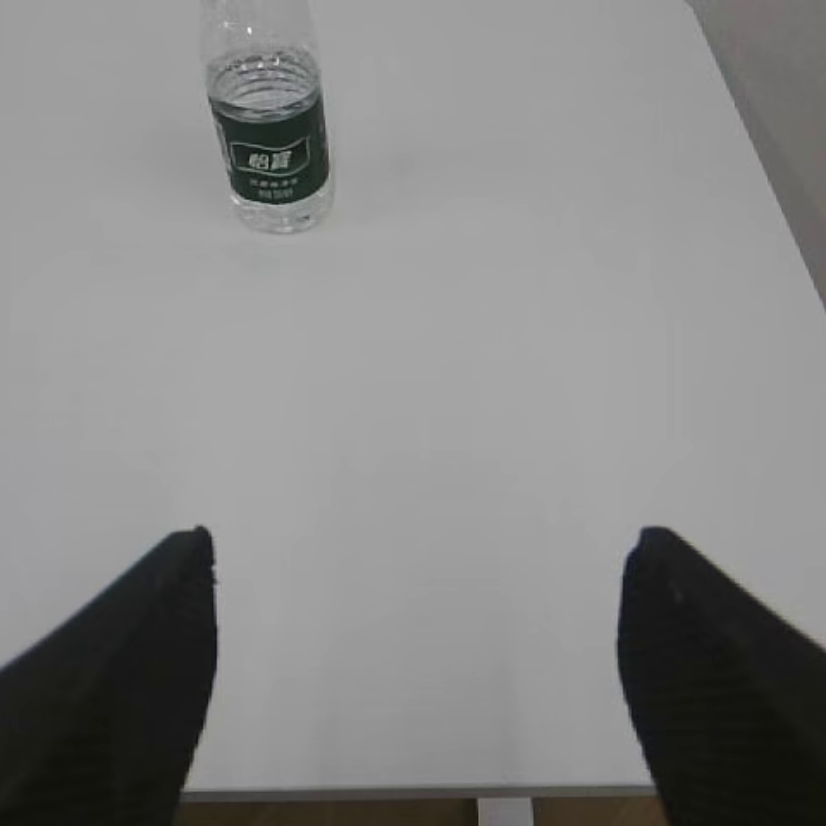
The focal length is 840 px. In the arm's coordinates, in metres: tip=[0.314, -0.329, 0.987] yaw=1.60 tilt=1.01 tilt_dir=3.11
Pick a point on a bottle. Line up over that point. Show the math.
Bottle: pixel (269, 116)
Going straight down, the gripper lands at: (353, 797)
Offset right in the image ≈ -0.050 m
Offset up in the image ≈ 0.301 m
Image right, in the arm's axes = (cos(yaw), sin(yaw)) = (cos(1.60), sin(1.60)) = (-0.029, 1.000)
Image up, in the arm's axes = (-sin(yaw), cos(yaw)) = (-1.000, -0.029)
Move = offset right × image right + offset up × image up = -0.050 × (-0.029, 1.000) + 0.301 × (-1.000, -0.029) = (-0.300, -0.059) m
Target = tip + move = (0.314, -0.329) + (-0.300, -0.059) = (0.014, -0.388) m
Distance to move = √((-0.300)² + (-0.059)²) = 0.306 m
Already lined up (within 0.02 m)? 0.306 ≥ 0.02, so no
